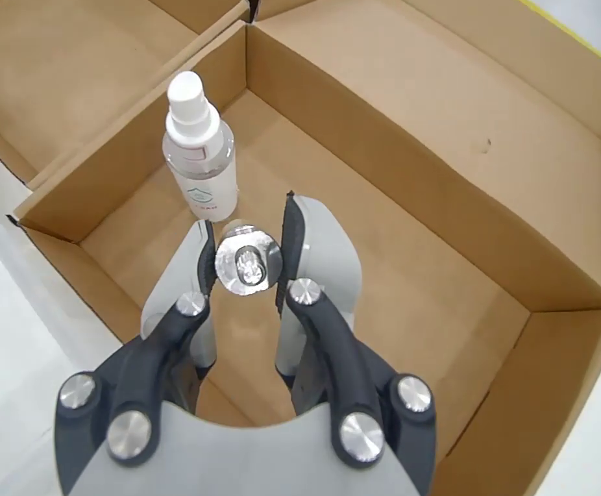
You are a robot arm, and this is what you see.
measured depth of point (122, 150) - 19.8 centimetres
lens-to-point (587, 111) distance - 31.0 centimetres
point (122, 150) to point (149, 169) dist - 3.8 centimetres
point (149, 169) camera range - 23.6 centimetres
point (85, 97) depth estimate - 24.9 centimetres
